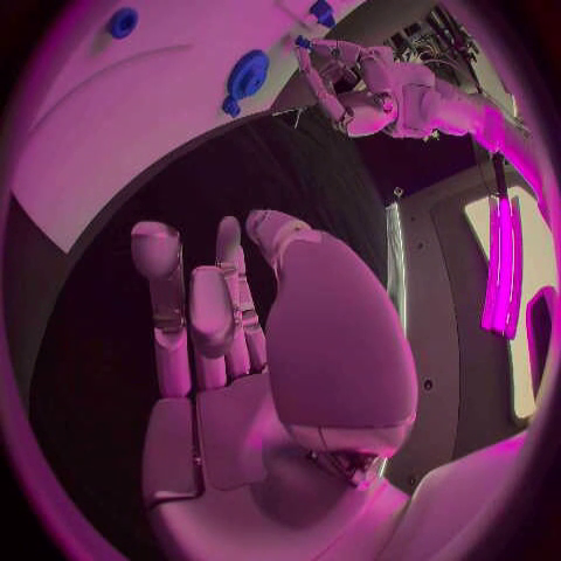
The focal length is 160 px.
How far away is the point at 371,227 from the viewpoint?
66.91 inches

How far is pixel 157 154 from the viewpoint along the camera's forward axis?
0.13m

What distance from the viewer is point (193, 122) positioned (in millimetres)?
138

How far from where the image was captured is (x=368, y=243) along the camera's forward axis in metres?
1.57

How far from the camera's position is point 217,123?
18.2 centimetres

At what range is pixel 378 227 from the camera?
6.351 feet
